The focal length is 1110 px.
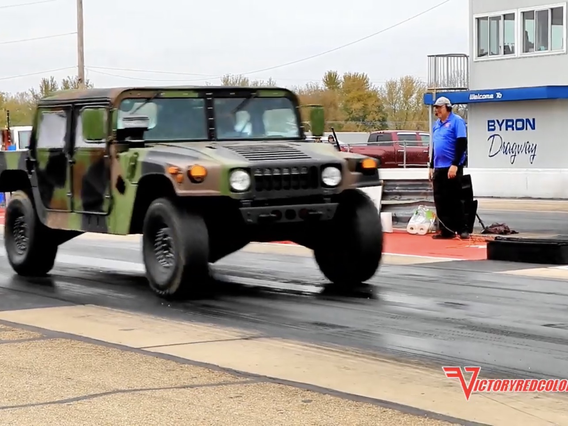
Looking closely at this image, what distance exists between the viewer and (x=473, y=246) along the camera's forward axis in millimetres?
14768

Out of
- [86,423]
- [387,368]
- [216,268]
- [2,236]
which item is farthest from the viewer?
[2,236]

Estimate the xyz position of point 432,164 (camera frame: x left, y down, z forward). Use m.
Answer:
(-2.07, -0.67, 15.36)

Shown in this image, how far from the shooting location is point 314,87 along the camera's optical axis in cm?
7585

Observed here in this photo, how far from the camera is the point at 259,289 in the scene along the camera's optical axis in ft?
36.7

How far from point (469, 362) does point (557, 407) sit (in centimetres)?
122

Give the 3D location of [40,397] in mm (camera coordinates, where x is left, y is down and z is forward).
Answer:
(1410, 1069, 6437)

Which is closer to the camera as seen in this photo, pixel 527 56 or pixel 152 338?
pixel 152 338

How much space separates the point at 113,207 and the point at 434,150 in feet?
18.3

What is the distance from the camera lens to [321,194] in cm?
1023

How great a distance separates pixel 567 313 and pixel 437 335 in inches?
59.9

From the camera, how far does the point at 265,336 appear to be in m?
8.37

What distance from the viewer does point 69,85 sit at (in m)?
72.0

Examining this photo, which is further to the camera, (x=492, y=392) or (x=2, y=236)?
(x=2, y=236)

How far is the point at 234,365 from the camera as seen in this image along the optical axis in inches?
287

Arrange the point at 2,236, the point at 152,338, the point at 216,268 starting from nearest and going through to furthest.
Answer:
the point at 152,338
the point at 216,268
the point at 2,236

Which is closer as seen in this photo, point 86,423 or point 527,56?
point 86,423

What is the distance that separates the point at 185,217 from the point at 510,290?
10.5 ft

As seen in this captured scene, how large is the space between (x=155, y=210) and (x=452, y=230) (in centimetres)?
639

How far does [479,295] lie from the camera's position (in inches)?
405

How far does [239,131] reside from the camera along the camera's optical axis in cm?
1131

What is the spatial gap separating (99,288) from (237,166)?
8.72 ft

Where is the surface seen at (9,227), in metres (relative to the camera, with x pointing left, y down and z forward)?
(3.19, 0.17, 12.94)
